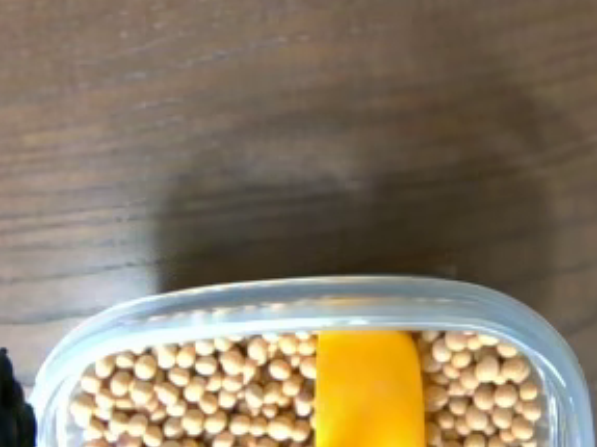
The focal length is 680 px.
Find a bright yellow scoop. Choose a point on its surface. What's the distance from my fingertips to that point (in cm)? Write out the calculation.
Where the fingertips would meet: at (337, 400), depth ~ 9.5 cm
Bright yellow scoop: at (371, 387), depth ~ 18.8 cm
Ahead = object depth - fingertip depth = 18.8 - 9.5 = 9.3 cm
Right of the fingertips ~ 0.9 cm
Down from the fingertips ~ 3.1 cm
Distance = sqrt(ahead**2 + right**2 + down**2) = sqrt(9.3**2 + 0.9**2 + 3.1**2) = 9.8 cm
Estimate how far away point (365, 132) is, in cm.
24.6
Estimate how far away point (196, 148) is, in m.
0.248
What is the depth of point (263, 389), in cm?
20.0
